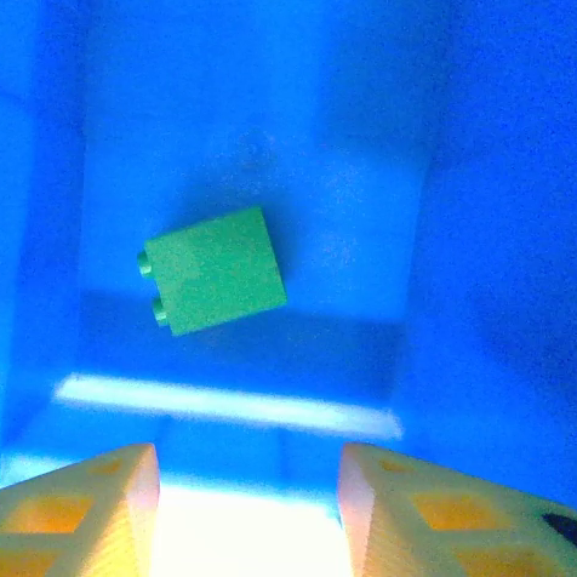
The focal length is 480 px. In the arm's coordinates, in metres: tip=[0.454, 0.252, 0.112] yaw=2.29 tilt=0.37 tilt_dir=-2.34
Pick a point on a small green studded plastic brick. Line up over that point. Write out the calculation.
Small green studded plastic brick: at (212, 268)
Going straight down, the gripper lands at: (253, 358)
Gap right in the picture ≈ -0.012 m
Gap up in the picture ≈ 0.036 m
Picture right, in the arm's axes = (cos(yaw), sin(yaw)) = (cos(2.29), sin(2.29)) = (-0.659, 0.752)
Picture up, in the arm's axes = (-sin(yaw), cos(yaw)) = (-0.752, -0.659)
Move = gap right × picture right + gap up × picture up = -0.012 × (-0.659, 0.752) + 0.036 × (-0.752, -0.659) = (-0.019, -0.033) m
Goal = tip + move = (0.454, 0.252) + (-0.019, -0.033) = (0.435, 0.219) m
Distance to move = √((-0.019)² + (-0.033)²) = 0.038 m
Lined up before moving (within 0.02 m)? 0.038 ≥ 0.02, so no
